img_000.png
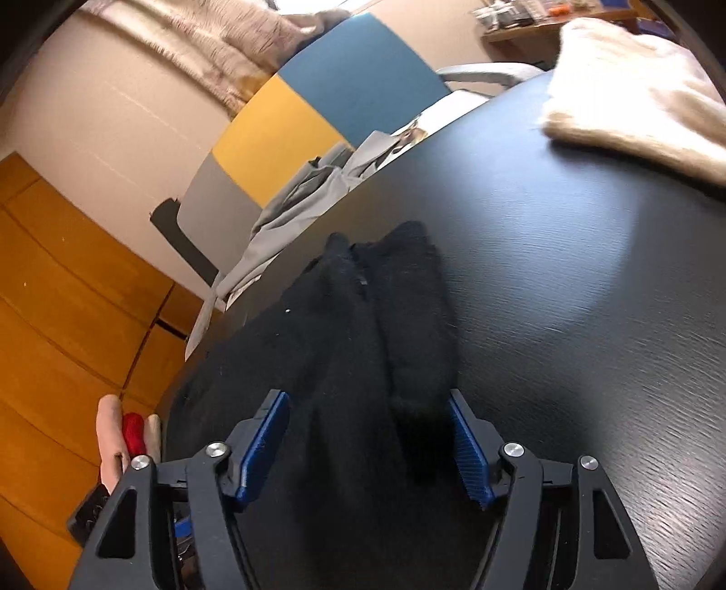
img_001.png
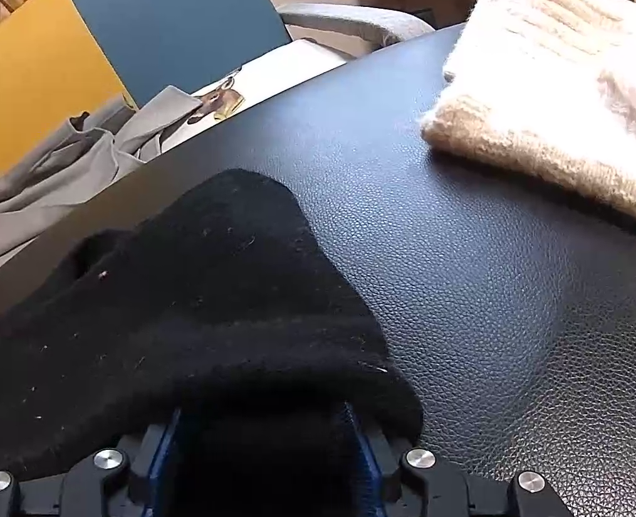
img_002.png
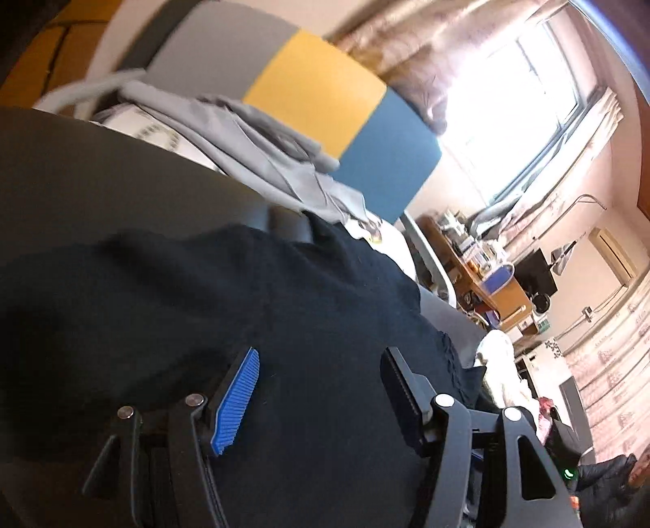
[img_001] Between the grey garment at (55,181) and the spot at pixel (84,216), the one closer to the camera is the spot at pixel (84,216).
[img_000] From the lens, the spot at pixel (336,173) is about 29.2 inches away.
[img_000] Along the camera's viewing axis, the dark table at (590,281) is 4.2 inches out.
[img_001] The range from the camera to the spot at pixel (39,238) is 13.0 inches.
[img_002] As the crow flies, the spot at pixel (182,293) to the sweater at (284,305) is 3.2 inches.
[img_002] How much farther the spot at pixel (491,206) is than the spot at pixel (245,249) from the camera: 43.3 inches.
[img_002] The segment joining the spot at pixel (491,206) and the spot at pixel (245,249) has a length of 66.4 inches.
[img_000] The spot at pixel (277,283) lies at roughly 16.1 inches from the camera.
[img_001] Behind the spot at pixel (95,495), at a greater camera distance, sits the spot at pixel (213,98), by 21.6 inches.
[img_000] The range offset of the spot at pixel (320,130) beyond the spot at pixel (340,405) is 22.3 inches.
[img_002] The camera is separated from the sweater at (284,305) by 7.7 inches.
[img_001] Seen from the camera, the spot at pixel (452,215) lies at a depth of 6.8 inches.
